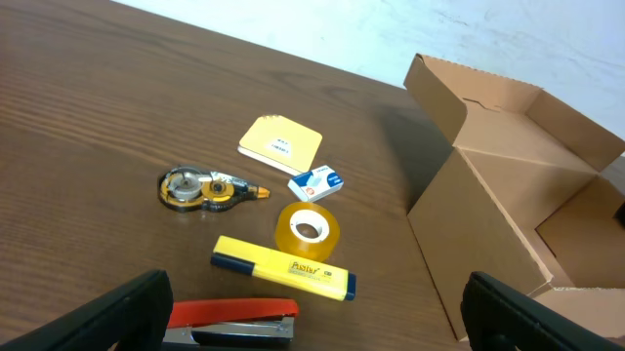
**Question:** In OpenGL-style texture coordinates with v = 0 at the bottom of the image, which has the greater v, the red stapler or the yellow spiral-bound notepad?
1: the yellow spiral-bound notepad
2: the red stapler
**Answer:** 1

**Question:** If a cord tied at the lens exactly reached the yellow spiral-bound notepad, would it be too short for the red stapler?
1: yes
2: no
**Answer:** 2

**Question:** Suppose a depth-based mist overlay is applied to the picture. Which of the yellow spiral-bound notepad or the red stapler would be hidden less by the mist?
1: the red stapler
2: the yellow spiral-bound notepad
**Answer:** 1

